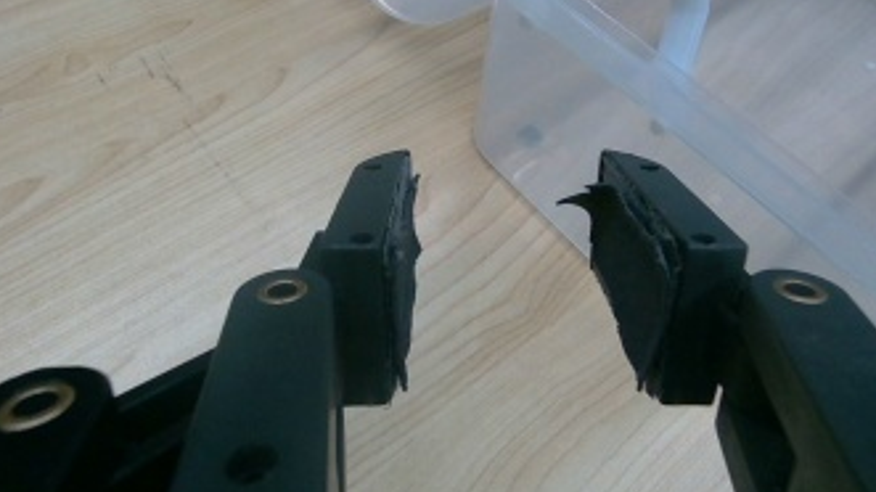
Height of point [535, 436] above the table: 0.0 centimeters
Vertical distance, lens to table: 21.0 centimeters
